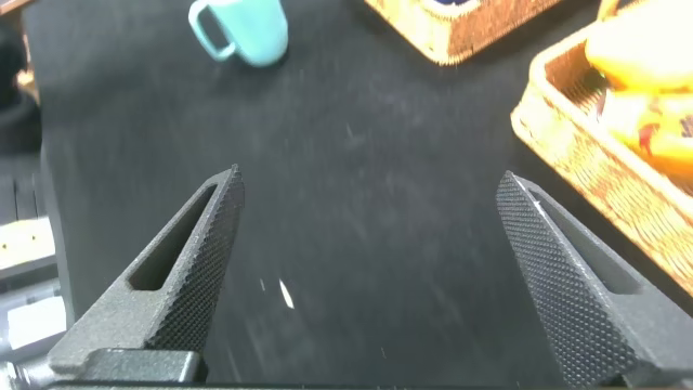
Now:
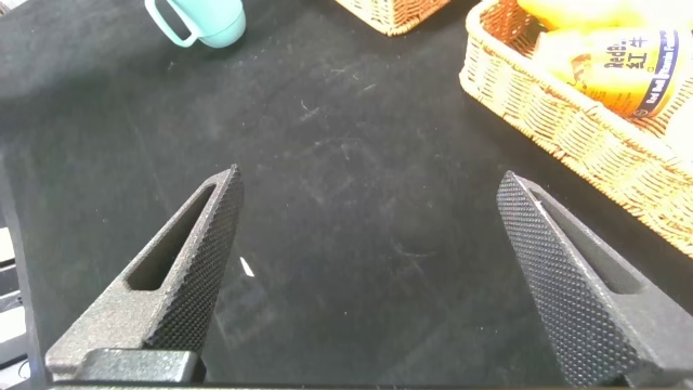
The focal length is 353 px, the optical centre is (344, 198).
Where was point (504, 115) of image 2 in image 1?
[555, 166]
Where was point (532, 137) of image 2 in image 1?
[583, 193]
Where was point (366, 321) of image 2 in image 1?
[405, 365]
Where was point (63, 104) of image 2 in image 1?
[105, 103]
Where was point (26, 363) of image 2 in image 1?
hidden
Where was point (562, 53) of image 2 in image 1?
[629, 118]
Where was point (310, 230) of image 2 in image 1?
[352, 264]
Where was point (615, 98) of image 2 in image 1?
[682, 170]
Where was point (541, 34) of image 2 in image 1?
[607, 91]
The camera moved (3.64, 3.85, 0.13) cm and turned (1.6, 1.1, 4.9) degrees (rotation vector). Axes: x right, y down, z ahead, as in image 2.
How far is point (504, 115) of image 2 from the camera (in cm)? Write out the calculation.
In image 1: (555, 166)
Lens distortion: small
Corrected for the turn = (555, 166) rotated by (-1.6, -1.1, -4.9) degrees = (542, 159)
Disparity in y = 159 − 115 = 44 px
Pixels from centre = 159 − 198 = -39 px
Depth = (focal length × move down − pixels from centre × move ahead) / disparity = (353 × 3.85 − (-39) × 0.13) / 44 = (1359.05 − (-5.07)) / 44 = 1364.12 / 44 = 31.0 cm
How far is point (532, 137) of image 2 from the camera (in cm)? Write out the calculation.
In image 1: (583, 193)
Lens distortion: small
Corrected for the turn = (583, 193) rotated by (-1.6, -1.1, -4.9) degrees = (572, 183)
Disparity in y = 183 − 137 = 46 px
Pixels from centre = 183 − 198 = -15 px
Depth = (focal length × move down − pixels from centre × move ahead) / disparity = (353 × 3.85 − (-15) × 0.13) / 46 = (1359.05 − (-1.95)) / 46 = 1361 / 46 = 29.6 cm
